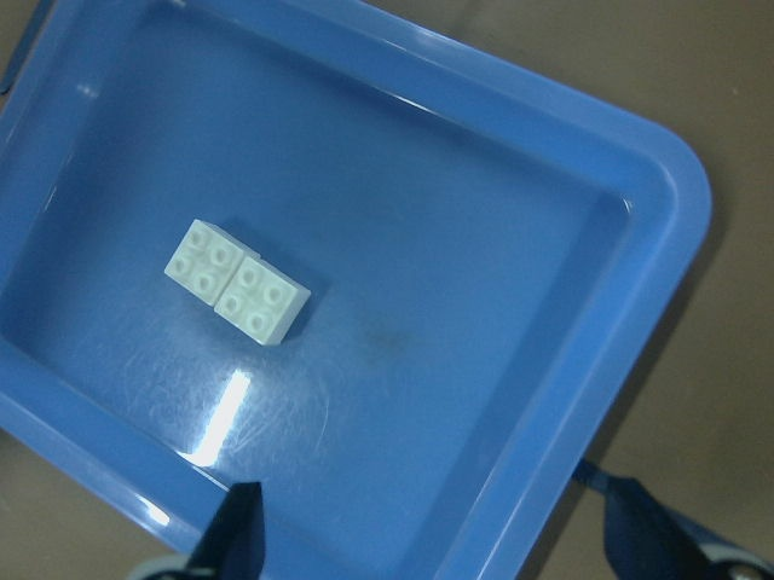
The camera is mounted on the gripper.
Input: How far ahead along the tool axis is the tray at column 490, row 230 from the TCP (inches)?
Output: 4.7 inches.
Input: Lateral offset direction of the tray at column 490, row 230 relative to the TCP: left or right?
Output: The tray at column 490, row 230? right.
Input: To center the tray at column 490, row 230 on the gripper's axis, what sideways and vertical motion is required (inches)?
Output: Aligning the claw with the tray at column 490, row 230 in the gripper frame takes 1.4 inches to the right and 2.9 inches up.
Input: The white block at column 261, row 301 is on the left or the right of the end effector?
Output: Hmm, left.
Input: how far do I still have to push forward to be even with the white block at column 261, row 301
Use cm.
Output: Looks like 11.6 centimetres.
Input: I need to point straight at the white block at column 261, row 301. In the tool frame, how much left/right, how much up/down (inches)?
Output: Move 2.9 inches to the left and 1.6 inches up.
